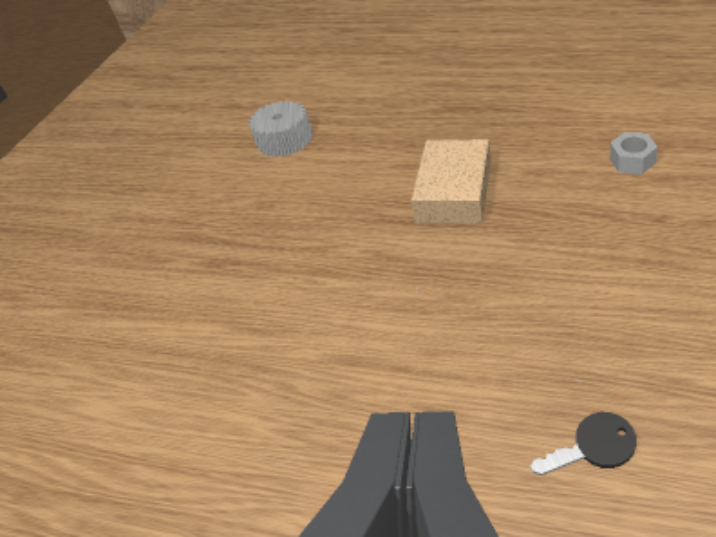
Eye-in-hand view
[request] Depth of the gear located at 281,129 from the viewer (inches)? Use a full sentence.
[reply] From the lens, the gear located at 281,129 is about 19.8 in away.
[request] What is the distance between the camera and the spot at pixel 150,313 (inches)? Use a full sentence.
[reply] The camera sees the spot at pixel 150,313 at a depth of 17.0 in.
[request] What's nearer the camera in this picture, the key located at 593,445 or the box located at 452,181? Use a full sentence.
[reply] Between the key located at 593,445 and the box located at 452,181, the lens is nearest to the key.
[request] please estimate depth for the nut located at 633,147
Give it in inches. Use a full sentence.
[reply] Along the camera's viewing axis, the nut located at 633,147 is 17.1 in out.
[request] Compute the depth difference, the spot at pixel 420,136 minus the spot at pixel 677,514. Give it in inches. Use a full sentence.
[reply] Measured from the camera, the spot at pixel 420,136 sits behind the spot at pixel 677,514 by 8.7 in.
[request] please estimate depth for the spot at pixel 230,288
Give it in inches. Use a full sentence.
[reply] From where the picture was taken, the spot at pixel 230,288 is about 17.0 in away.
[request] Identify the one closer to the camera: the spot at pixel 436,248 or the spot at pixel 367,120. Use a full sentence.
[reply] Of the two, the spot at pixel 436,248 and the spot at pixel 367,120, the one nearest the camera is the spot at pixel 436,248.
